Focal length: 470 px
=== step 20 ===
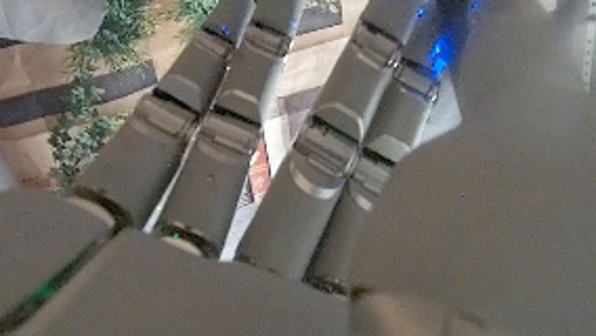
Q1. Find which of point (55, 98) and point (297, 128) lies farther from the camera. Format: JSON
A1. {"estimate": "point (297, 128)"}

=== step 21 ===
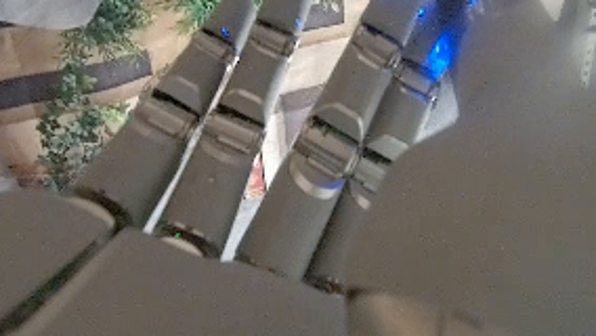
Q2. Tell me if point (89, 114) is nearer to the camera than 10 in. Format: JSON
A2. {"estimate": false}

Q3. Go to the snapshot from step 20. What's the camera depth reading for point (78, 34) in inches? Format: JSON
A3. {"estimate_in": 19.7}

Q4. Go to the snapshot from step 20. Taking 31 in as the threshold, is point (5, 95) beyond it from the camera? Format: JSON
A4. {"estimate": false}

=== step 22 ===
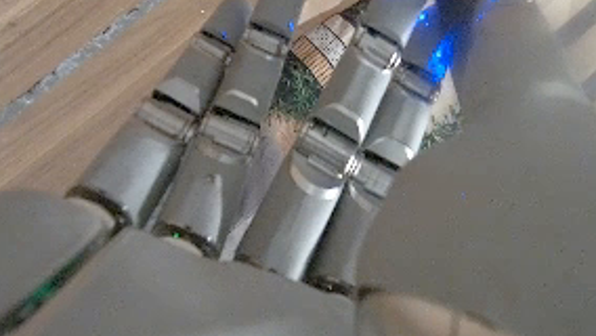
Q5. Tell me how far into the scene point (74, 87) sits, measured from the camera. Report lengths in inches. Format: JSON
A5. {"estimate_in": 13.1}

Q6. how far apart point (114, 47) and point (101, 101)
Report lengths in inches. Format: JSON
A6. {"estimate_in": 2.6}

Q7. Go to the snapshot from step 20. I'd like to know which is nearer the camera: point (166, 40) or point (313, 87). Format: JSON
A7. {"estimate": "point (166, 40)"}

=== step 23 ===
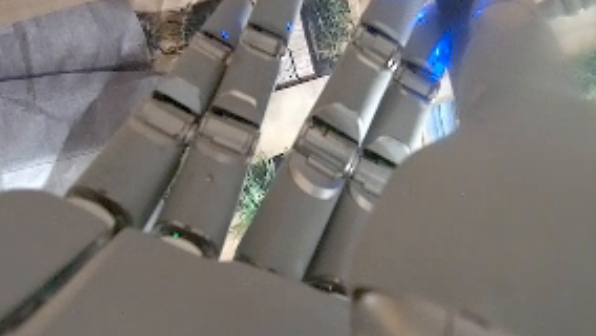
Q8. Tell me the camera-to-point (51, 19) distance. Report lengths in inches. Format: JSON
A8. {"estimate_in": 19.4}

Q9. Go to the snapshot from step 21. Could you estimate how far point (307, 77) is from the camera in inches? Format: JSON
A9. {"estimate_in": 25.7}

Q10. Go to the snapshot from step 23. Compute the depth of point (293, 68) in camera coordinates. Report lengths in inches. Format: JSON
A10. {"estimate_in": 23.4}

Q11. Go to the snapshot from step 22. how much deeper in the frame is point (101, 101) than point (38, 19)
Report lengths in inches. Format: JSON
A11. {"estimate_in": 5.4}

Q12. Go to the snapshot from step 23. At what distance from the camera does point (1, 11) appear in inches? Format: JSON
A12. {"estimate_in": 16.4}

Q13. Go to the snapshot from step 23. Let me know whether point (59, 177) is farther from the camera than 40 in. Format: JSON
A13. {"estimate": false}

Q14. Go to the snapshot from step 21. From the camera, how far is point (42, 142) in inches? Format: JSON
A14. {"estimate_in": 20.8}

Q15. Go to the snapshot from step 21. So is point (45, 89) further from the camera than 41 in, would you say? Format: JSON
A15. {"estimate": false}

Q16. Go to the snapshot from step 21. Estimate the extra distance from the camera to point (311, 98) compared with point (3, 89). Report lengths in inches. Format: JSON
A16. {"estimate_in": 6.6}

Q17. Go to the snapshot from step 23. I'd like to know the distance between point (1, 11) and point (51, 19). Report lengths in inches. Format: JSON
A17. {"estimate_in": 3.1}

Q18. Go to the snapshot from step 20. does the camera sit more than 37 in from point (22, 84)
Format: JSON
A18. {"estimate": false}

